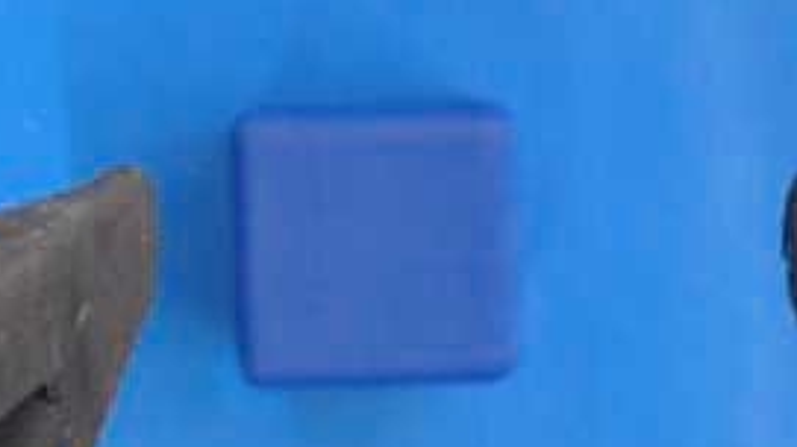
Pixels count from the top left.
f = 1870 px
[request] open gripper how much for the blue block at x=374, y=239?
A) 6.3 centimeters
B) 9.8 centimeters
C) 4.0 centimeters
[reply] C)
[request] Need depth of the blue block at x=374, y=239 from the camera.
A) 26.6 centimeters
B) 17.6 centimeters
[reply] A)
